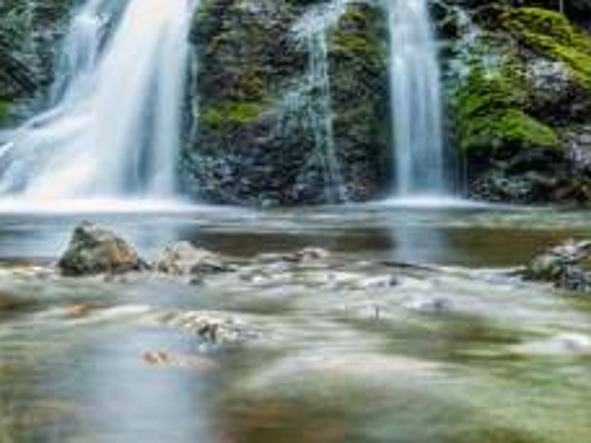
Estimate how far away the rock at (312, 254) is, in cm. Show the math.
Endpoints: (290, 255), (330, 254)
True size ≈ 19.4 cm
Size in the image = √((330 − 290)² + (255 − 254)²) = 40 px
Focal length ≈ 1180 px
Depth = focal length × true size ÷ size in the image = 1180 × 19.4 ÷ 40 = 572.3 cm
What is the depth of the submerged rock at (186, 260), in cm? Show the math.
Endpoints: (158, 255), (229, 269)
True size ≈ 33.3 cm
Size in the image = √((229 − 158)² + (269 − 255)²) = 72 px
Depth = focal length × true size ÷ size in the image = 1180 × 33.3 ÷ 72 = 545.8 cm
